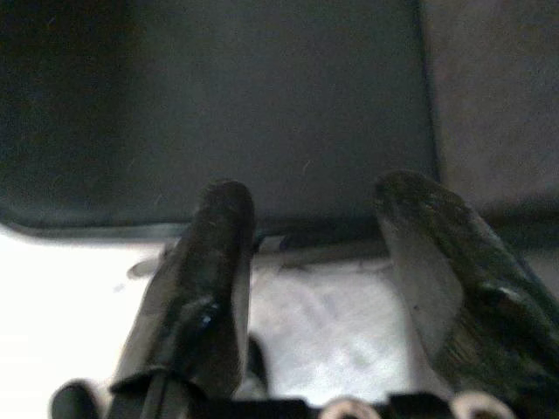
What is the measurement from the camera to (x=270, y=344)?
647mm

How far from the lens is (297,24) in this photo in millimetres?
320

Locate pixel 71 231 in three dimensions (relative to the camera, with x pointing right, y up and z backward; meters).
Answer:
(-0.167, -0.022, -0.278)

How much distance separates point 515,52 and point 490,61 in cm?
2.0

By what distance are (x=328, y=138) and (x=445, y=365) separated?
248 mm

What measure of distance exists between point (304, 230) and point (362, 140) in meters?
0.095

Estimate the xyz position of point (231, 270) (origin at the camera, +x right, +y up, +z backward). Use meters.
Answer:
(-0.009, -0.012, -0.063)

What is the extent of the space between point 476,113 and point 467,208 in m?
0.311

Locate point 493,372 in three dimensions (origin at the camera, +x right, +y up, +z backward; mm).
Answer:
(37, -29, -61)

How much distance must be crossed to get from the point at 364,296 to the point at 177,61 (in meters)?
0.530

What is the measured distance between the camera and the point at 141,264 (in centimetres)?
64.7

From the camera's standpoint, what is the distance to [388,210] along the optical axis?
9.1cm

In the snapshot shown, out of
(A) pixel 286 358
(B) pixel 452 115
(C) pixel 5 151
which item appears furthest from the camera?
(A) pixel 286 358

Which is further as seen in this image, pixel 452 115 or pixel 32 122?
pixel 452 115

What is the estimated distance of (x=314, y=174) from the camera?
0.295 metres

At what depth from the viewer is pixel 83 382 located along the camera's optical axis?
0.614 metres

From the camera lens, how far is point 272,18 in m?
0.320

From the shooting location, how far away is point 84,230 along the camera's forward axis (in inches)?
10.96

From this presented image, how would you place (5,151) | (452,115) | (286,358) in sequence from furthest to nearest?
(286,358), (452,115), (5,151)

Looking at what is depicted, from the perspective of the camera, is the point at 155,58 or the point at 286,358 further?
the point at 286,358

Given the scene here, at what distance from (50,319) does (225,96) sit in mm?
579

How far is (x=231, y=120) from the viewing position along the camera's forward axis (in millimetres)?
299

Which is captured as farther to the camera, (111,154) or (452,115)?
(452,115)
